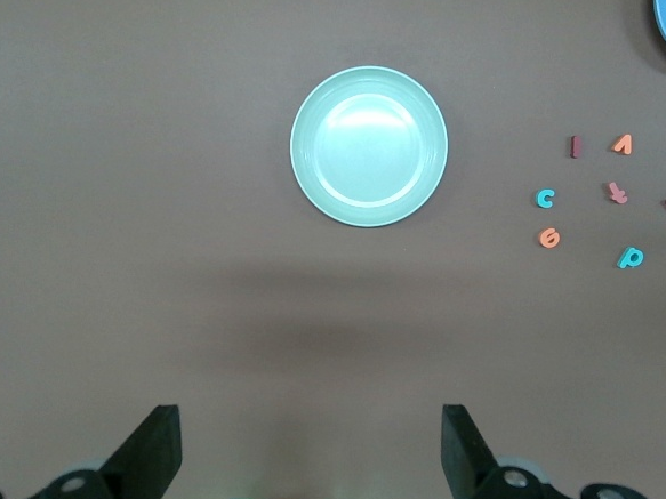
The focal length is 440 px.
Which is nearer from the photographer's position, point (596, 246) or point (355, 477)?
point (596, 246)

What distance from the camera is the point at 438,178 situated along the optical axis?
55.7 cm

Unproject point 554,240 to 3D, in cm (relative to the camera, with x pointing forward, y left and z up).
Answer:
(59.2, -30.0, 1.2)

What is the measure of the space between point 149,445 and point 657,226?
2.236ft

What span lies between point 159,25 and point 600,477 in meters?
0.894

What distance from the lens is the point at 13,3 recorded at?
553 millimetres

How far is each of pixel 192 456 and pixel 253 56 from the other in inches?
22.82

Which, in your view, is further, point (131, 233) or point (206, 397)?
point (206, 397)

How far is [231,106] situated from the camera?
57.1 centimetres

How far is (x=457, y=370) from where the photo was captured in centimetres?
63.4

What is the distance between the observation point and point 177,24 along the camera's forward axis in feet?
1.816

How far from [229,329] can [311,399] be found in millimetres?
157

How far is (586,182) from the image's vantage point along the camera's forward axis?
1.902 feet

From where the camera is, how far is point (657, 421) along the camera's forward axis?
64.3cm

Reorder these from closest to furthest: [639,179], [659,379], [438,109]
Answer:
[438,109] < [639,179] < [659,379]

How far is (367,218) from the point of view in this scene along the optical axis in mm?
578

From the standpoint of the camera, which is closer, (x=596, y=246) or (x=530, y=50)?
(x=530, y=50)

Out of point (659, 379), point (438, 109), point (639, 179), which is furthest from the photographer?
point (659, 379)

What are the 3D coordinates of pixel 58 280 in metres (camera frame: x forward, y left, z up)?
(0.621, 0.384, -0.043)

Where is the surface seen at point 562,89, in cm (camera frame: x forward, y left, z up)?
(55.8, -29.5, 20.5)

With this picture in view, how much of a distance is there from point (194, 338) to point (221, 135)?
0.939 feet

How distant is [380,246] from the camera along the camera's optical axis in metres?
0.602

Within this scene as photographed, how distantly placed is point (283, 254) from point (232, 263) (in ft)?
0.237
